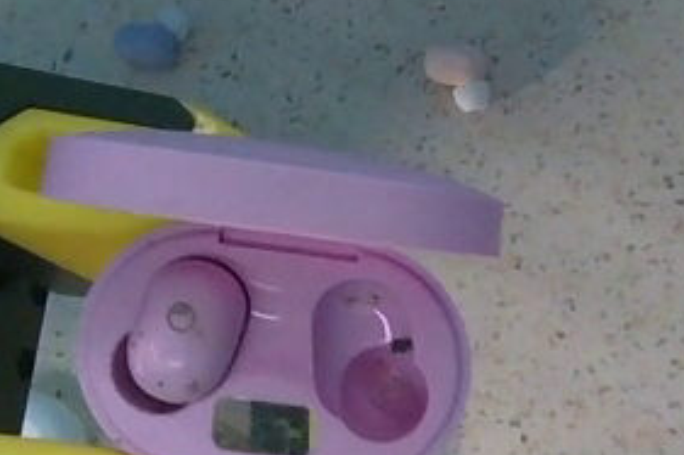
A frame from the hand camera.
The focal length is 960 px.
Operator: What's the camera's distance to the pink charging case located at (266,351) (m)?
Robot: 0.142 meters
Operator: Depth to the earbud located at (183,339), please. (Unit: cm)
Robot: 13.5 centimeters
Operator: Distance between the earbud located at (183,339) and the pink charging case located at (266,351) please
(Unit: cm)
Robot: 1.3 centimeters
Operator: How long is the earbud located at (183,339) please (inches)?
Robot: 0.8 inches
